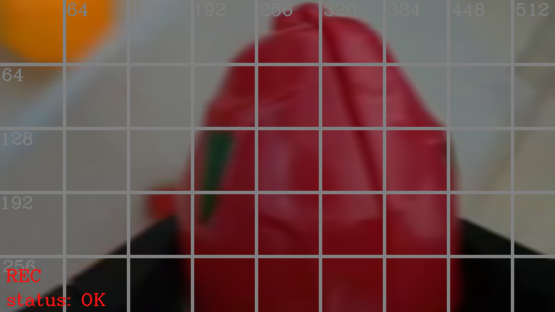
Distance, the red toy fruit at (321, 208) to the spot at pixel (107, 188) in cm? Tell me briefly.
Close to 22 centimeters.

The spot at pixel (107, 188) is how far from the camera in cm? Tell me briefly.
27 centimeters from the camera.

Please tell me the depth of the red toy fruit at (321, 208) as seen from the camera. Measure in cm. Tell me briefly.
The depth is 7 centimeters.

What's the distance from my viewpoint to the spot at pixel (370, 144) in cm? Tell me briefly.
Around 7 centimeters.

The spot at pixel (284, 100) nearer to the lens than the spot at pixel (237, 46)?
Yes

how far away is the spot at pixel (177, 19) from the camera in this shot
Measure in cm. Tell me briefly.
Close to 31 centimeters.

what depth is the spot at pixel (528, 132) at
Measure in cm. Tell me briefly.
It's 44 centimeters away.

